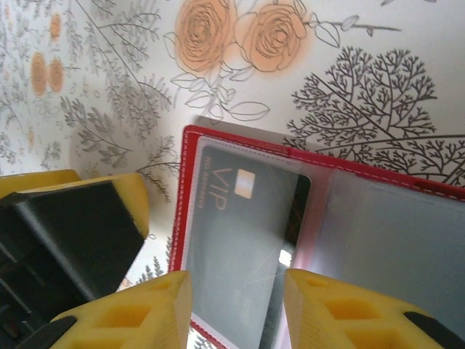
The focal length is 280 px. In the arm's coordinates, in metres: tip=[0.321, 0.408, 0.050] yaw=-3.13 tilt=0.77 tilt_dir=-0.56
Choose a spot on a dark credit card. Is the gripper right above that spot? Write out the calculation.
Dark credit card: pixel (240, 247)
Going straight down, the gripper lands at: (283, 257)
Error right in the image: about -0.022 m
Error up in the image: about 0.000 m
Image right, in the arm's axes = (cos(yaw), sin(yaw)) = (cos(-3.13), sin(-3.13)) = (-1.000, -0.012)
Image up, in the arm's axes = (-sin(yaw), cos(yaw)) = (0.012, -1.000)
Move = error right * image right + error up * image up = -0.022 * (-1.000, -0.012) + 0.000 * (0.012, -1.000) = (0.022, 0.000) m
Target = tip + move = (0.321, 0.408) + (0.022, 0.000) = (0.343, 0.408) m
Distance to move = sqrt(0.022^2 + 0.000^2) = 0.022 m
Lined up (within 0.02 m)? 0.022 >= 0.02, so no
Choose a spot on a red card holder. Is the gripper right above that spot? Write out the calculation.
Red card holder: pixel (320, 163)
Going straight down, the gripper lands at: (283, 257)
Error right in the image: about 0.016 m
Error up in the image: about 0.039 m
Image right, in the arm's axes = (cos(yaw), sin(yaw)) = (cos(-3.13), sin(-3.13)) = (-1.000, -0.012)
Image up, in the arm's axes = (-sin(yaw), cos(yaw)) = (0.012, -1.000)
Move = error right * image right + error up * image up = 0.016 * (-1.000, -0.012) + 0.039 * (0.012, -1.000) = (-0.016, -0.039) m
Target = tip + move = (0.321, 0.408) + (-0.016, -0.039) = (0.305, 0.369) m
Distance to move = sqrt((-0.016)^2 + (-0.039)^2) = 0.042 m
Lined up (within 0.02 m)? 0.042 >= 0.02, so no
